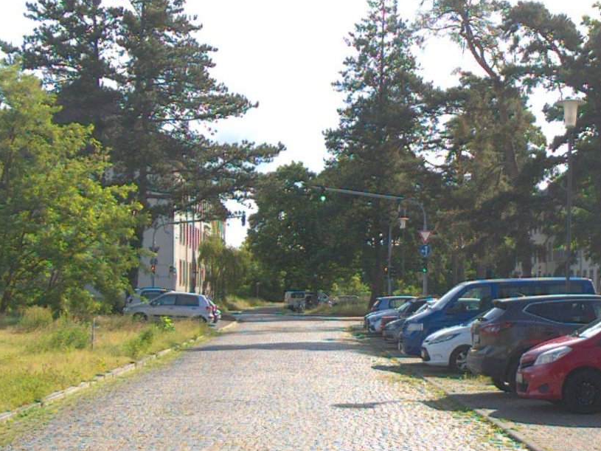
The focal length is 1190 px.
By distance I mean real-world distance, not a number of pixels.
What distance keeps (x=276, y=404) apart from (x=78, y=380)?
199 inches

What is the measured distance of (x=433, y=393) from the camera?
19.6 meters

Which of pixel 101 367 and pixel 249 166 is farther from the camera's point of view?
pixel 249 166

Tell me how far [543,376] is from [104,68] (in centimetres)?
5438

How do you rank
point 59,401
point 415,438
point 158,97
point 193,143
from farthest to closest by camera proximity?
point 193,143, point 158,97, point 59,401, point 415,438

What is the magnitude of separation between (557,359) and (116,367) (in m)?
10.9

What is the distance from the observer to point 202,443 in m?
12.0

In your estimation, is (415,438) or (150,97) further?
(150,97)

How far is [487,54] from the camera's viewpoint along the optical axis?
233 feet

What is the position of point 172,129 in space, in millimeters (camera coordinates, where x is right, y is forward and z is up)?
(-7664, 73139, 5474)

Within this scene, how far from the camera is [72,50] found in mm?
71287

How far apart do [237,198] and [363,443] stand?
56.8 meters

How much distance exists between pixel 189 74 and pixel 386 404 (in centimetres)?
5614

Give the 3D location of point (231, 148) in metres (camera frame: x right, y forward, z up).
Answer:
(-4.26, 75.45, 4.54)

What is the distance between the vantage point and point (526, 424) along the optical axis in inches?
567

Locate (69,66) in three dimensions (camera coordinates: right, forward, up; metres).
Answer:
(-13.31, 70.58, 8.68)

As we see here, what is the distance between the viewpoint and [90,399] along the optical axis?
58.0ft

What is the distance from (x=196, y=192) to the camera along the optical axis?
226 feet

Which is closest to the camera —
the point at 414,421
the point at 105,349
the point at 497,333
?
the point at 414,421

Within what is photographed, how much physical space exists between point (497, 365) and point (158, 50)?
168 ft

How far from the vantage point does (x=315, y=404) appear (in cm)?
1635

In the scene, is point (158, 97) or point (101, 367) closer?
point (101, 367)

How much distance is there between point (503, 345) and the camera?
18702 millimetres
